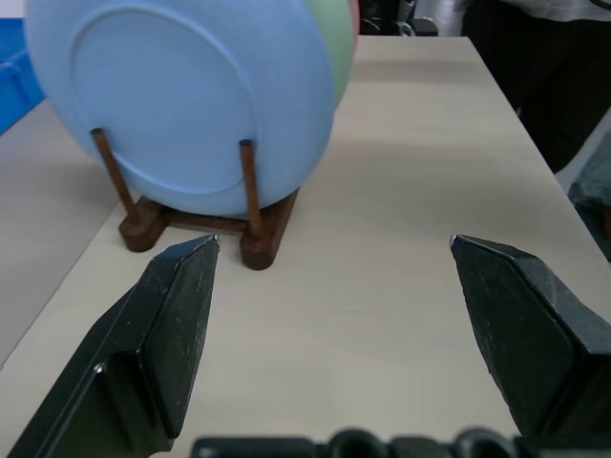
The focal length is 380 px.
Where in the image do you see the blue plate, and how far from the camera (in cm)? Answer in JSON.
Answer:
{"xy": [180, 105], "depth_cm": 21.0}

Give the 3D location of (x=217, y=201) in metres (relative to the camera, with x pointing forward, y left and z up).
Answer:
(0.262, 0.061, 0.019)

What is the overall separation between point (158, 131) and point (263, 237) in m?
0.095

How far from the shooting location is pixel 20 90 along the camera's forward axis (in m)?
0.430

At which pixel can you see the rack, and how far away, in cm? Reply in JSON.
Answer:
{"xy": [263, 234], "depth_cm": 26.5}

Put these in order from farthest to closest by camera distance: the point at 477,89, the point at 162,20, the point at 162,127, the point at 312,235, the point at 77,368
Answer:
the point at 477,89 → the point at 312,235 → the point at 162,127 → the point at 162,20 → the point at 77,368

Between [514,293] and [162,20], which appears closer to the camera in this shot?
[514,293]

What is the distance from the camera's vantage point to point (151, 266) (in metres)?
0.075

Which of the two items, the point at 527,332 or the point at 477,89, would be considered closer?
the point at 527,332

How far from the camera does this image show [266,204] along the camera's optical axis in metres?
0.261

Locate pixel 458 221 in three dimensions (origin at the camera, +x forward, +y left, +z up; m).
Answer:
(0.294, -0.119, 0.006)

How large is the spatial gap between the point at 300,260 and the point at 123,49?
0.542ft

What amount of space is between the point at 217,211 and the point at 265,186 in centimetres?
4.8

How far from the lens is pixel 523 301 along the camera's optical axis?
7.2 centimetres

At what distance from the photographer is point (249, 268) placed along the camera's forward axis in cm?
26.6

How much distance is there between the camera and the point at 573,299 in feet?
0.220

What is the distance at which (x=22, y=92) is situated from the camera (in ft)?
1.421

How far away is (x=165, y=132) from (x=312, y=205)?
0.128 m

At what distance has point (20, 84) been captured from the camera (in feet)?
1.403
